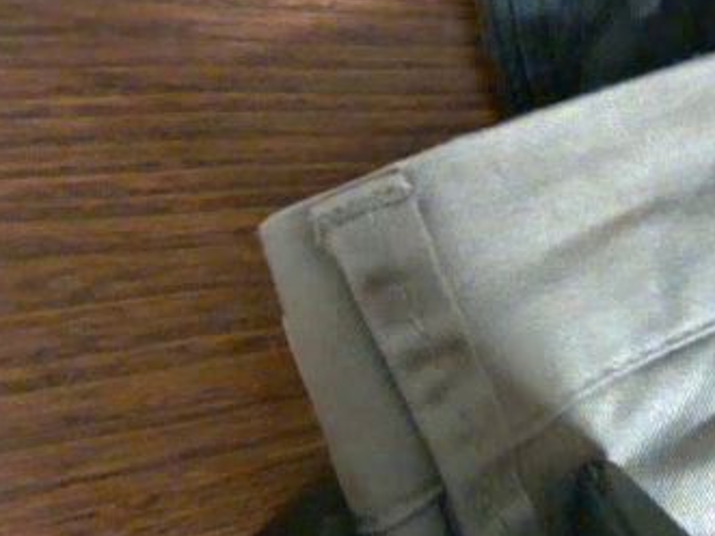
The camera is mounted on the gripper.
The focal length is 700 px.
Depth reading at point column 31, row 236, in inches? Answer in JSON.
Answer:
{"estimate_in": 3.6}
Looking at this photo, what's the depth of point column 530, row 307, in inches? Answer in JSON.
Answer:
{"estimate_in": 3.4}
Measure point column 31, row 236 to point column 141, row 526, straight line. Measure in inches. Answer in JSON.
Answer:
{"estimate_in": 1.5}
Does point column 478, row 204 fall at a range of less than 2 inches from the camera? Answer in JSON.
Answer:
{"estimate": false}
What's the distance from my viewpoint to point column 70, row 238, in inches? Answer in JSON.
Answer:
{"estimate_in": 3.7}
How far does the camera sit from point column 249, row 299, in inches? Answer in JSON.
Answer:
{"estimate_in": 3.9}
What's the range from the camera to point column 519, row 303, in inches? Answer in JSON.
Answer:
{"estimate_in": 3.4}
